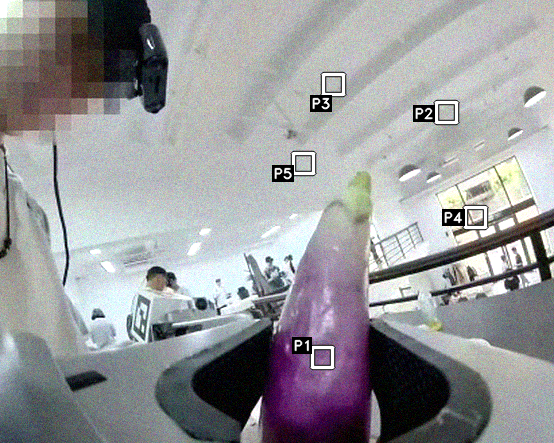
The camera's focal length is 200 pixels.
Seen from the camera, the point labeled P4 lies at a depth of 4.95 meters.
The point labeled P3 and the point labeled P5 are 1.79 meters apart.
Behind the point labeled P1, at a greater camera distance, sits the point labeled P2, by 3.57 meters.
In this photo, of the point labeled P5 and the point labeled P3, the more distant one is the point labeled P5.
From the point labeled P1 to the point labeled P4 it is 8.30 meters.
